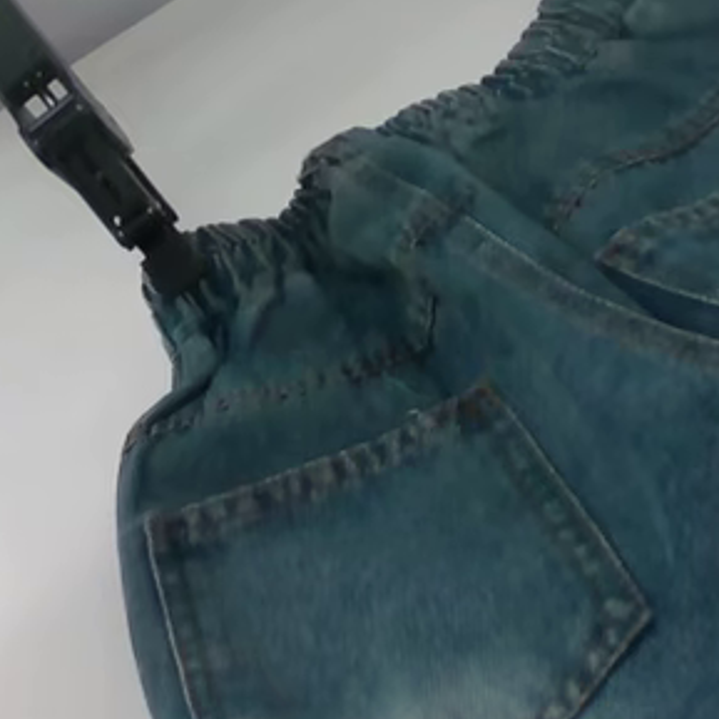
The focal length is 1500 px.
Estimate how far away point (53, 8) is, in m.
0.89
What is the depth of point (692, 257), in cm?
45.9
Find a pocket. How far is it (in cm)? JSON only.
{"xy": [411, 590], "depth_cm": 40.3}
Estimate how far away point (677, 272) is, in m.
0.46
